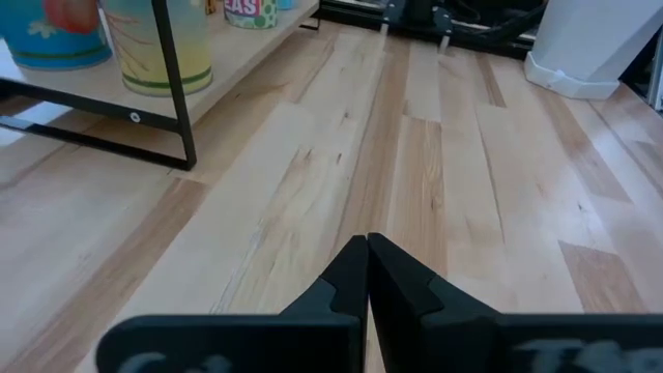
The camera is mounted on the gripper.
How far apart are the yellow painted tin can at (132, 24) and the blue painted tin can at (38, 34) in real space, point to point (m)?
0.08 metres.
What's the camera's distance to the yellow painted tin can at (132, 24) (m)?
0.22 metres.
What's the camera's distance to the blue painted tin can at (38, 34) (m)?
0.24 metres.
